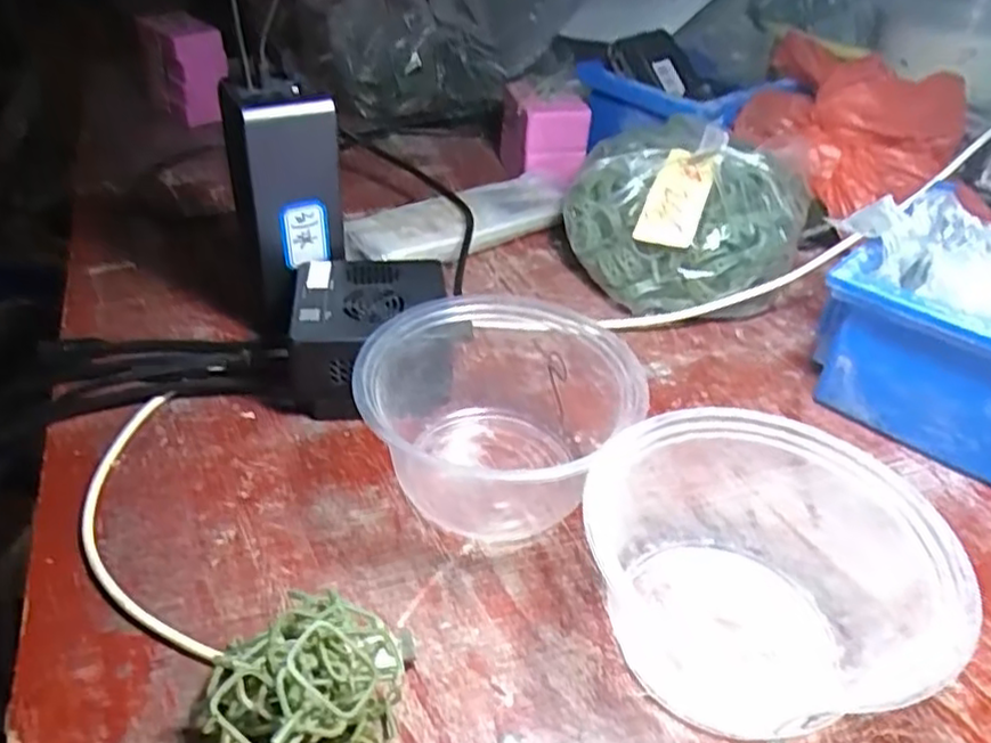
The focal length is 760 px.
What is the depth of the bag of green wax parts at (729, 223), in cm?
46.4
